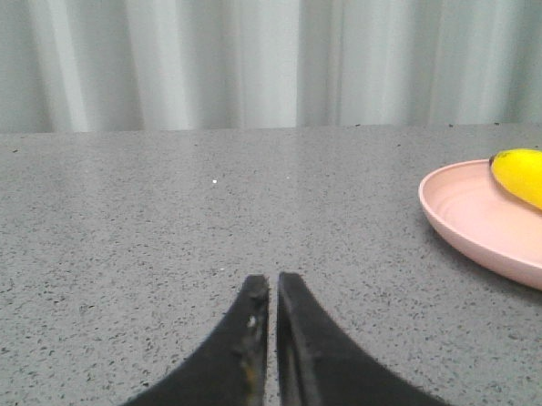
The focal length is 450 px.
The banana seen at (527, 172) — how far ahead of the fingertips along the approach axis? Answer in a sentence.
Along the tool axis, the banana seen at (527, 172) sits beyond the tool tip by 23.6 centimeters.

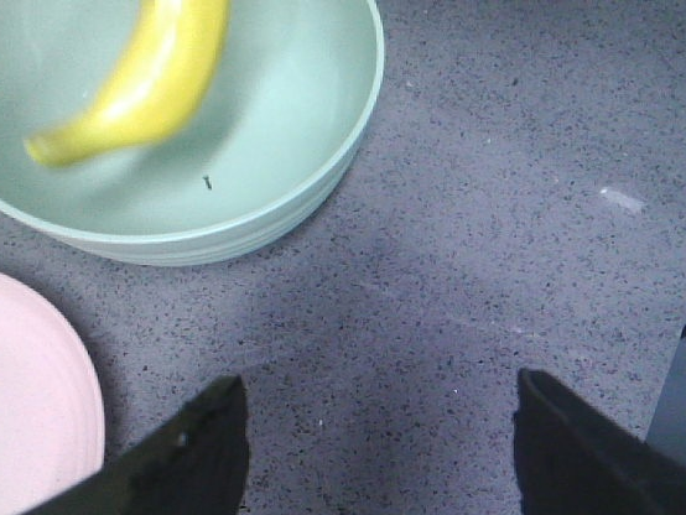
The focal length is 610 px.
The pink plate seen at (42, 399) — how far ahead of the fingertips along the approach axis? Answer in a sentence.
Along the tool axis, the pink plate seen at (42, 399) sits beyond the tool tip by 15.1 centimeters.

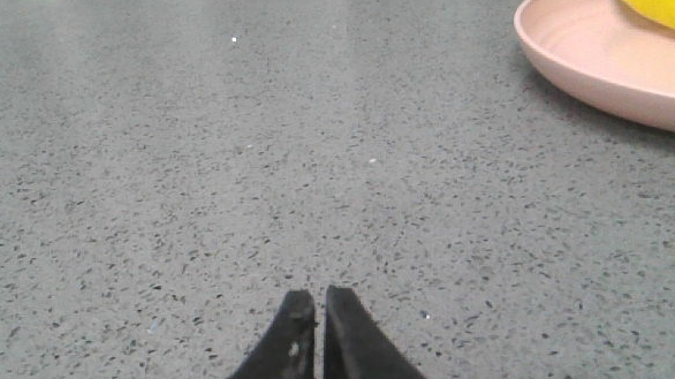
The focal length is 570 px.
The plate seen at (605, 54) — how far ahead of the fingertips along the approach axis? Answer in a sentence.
Along the tool axis, the plate seen at (605, 54) sits beyond the tool tip by 23.1 centimeters.

